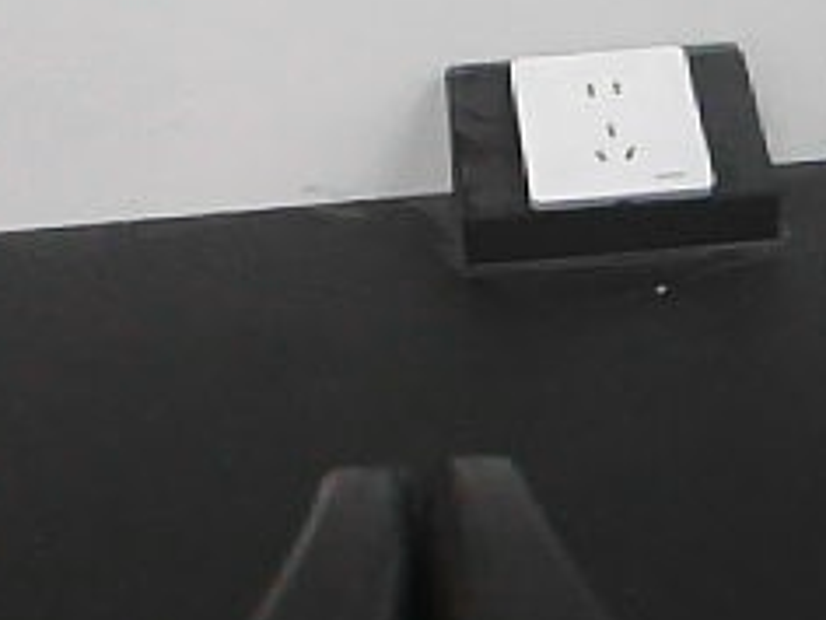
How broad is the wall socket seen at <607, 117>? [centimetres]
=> 8.4 centimetres.
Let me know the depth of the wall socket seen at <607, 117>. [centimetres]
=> 80.9 centimetres.
